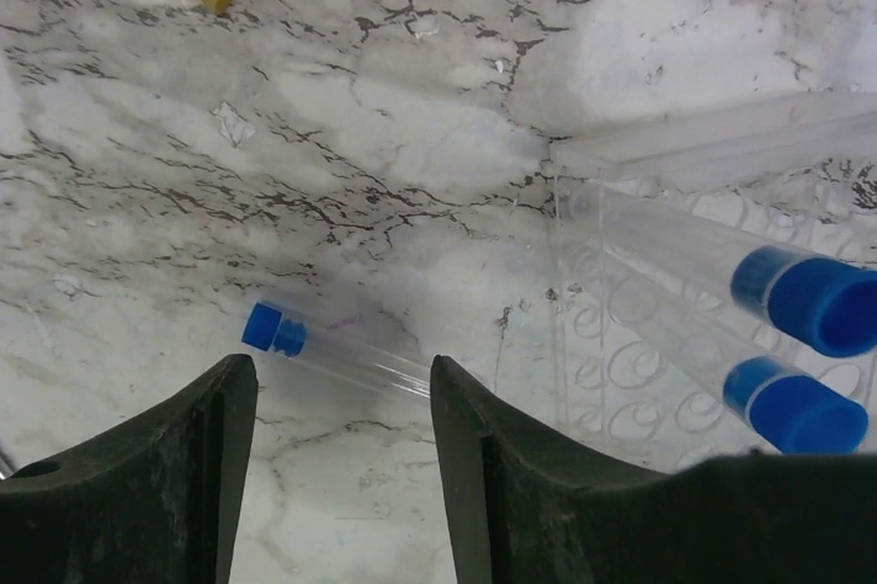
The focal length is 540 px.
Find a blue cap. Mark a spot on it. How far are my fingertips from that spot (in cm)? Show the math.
Where the fingertips would meet: pixel (341, 367), depth: about 14.9 cm
Blue cap: pixel (812, 421), depth: about 8.3 cm
Ahead = object depth - fingertip depth = 8.3 - 14.9 = -6.6 cm
Right of the fingertips: about 7.6 cm
Down from the fingertips: about 0.0 cm
Distance = sqrt(ahead^2 + right^2 + down^2) = sqrt((-6.6)^2 + 7.6^2 + 0.0^2) = 10.1 cm
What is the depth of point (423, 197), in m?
0.15
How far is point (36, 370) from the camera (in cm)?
16.7
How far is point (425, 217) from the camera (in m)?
0.15
